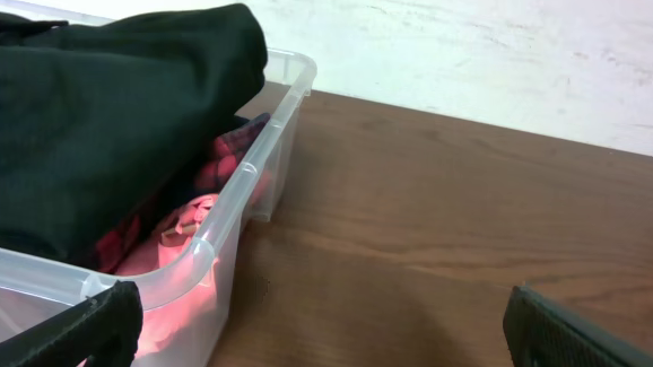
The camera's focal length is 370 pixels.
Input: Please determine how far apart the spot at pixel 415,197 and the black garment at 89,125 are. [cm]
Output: About 32.6 cm apart.
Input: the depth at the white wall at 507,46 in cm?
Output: About 53.2 cm from the camera.
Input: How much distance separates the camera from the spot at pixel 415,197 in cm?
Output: That's 41.8 cm.
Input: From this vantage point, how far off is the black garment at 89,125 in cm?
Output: Looks like 18.0 cm.
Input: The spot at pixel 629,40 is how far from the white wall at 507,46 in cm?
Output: Looks like 15.7 cm.
